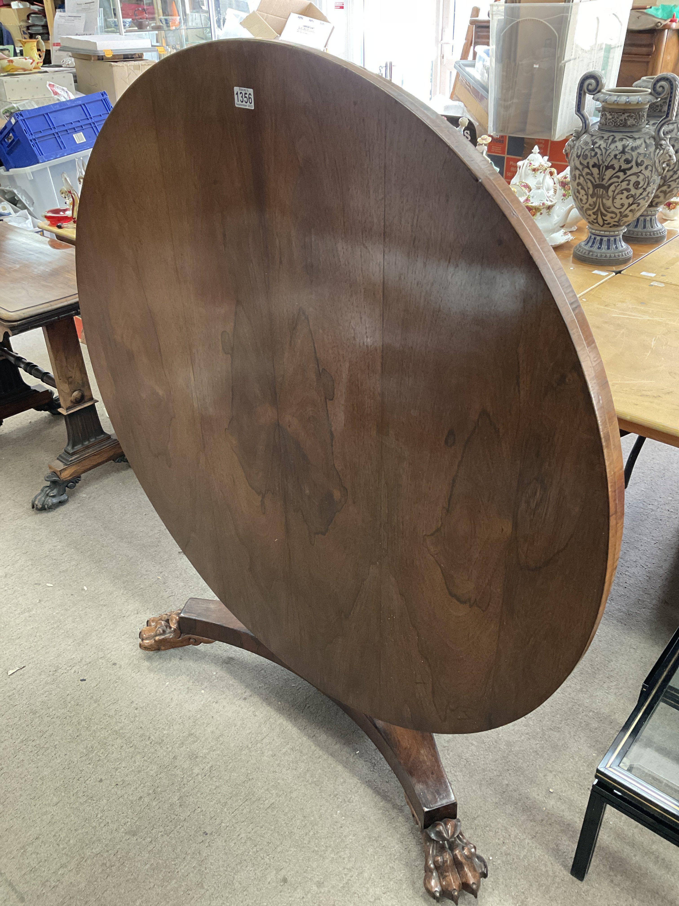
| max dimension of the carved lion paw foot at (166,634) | 0.5 feet |
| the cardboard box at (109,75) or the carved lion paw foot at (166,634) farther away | The cardboard box |
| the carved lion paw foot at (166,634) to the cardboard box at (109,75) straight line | 9.3 feet |
